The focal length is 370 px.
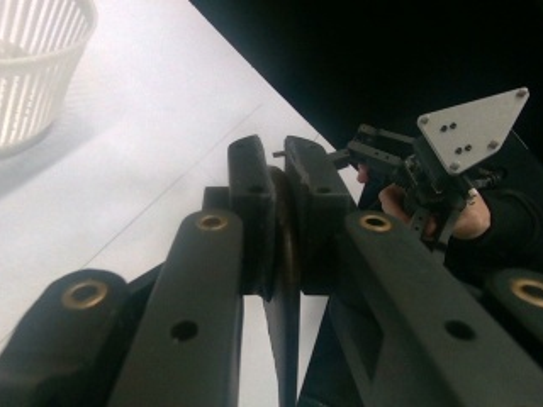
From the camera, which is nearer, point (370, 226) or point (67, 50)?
point (370, 226)

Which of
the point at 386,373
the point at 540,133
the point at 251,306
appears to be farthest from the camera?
the point at 540,133

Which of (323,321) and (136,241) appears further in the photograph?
(323,321)

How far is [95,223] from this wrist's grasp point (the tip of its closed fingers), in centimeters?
21.0

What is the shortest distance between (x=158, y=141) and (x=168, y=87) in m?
0.086

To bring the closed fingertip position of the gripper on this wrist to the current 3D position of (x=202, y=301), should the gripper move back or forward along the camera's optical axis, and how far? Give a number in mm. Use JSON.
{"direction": "back", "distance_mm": 48}

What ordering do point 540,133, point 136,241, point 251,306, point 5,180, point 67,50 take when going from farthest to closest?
1. point 540,133
2. point 251,306
3. point 136,241
4. point 5,180
5. point 67,50

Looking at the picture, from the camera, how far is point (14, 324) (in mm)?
206

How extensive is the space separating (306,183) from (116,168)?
258 mm

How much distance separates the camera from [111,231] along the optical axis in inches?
10.83

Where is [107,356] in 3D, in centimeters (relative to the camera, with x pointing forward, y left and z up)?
(5.4, 2.5, -2.3)

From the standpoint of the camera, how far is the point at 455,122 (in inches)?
11.53

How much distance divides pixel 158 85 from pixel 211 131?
0.075 m

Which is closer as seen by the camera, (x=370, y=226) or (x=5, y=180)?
(x=370, y=226)

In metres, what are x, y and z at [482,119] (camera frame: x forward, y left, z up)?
(0.286, -0.158, 0.063)

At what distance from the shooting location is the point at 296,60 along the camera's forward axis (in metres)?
0.863

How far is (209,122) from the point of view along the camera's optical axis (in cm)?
42.0

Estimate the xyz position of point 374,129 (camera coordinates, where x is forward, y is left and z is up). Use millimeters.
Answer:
(363, -99, 71)

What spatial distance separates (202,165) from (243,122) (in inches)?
4.38

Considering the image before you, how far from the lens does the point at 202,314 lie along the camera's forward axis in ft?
0.187

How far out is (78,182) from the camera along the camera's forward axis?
27.7cm

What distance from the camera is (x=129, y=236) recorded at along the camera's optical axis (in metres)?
0.284

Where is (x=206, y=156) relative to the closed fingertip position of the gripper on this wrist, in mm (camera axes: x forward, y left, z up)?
(280, 67, 45)

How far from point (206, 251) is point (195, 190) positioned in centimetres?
29.0

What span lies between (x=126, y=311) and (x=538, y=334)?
0.211ft

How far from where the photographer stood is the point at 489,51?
3.077 feet

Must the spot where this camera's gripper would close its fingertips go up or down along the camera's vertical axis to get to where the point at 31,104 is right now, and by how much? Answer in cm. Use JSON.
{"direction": "up", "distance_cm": 6.0}
